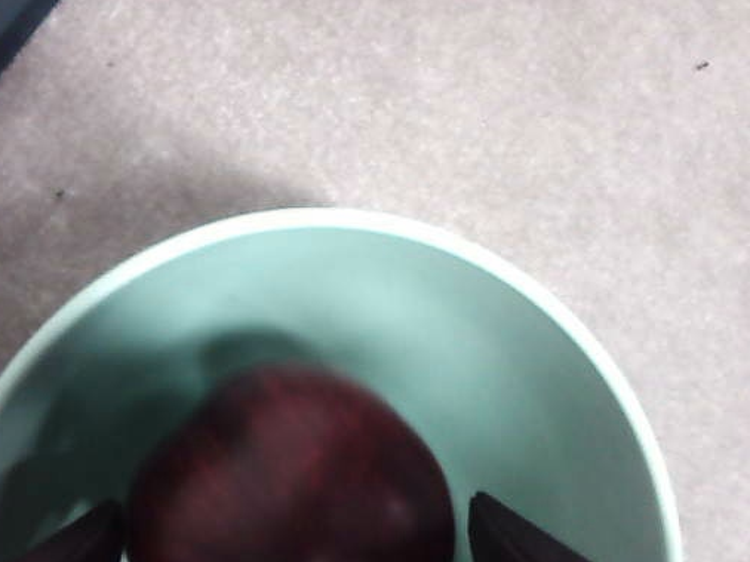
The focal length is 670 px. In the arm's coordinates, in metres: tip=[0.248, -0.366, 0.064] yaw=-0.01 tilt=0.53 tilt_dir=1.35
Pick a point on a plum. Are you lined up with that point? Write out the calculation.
Plum: pixel (297, 539)
Spot straight below the gripper: (304, 515)
Error right in the picture ≈ -0.004 m
Error up in the picture ≈ -0.002 m
Picture right, in the arm's axes = (cos(yaw), sin(yaw)) = (cos(-0.01), sin(-0.01)) = (1.000, -0.010)
Picture up, in the arm's axes = (-sin(yaw), cos(yaw)) = (0.010, 1.000)
Move = error right · picture right + error up · picture up = -0.004 · (1.000, -0.010) + (-0.002) · (0.010, 1.000) = (-0.004, -0.002) m
Goal = tip + move = (0.248, -0.366) + (-0.004, -0.002) = (0.244, -0.368) m
Distance to move = √((-0.004)² + (-0.002)²) = 0.004 m
Lined up (within 0.02 m)? 0.004 < 0.02, so yes
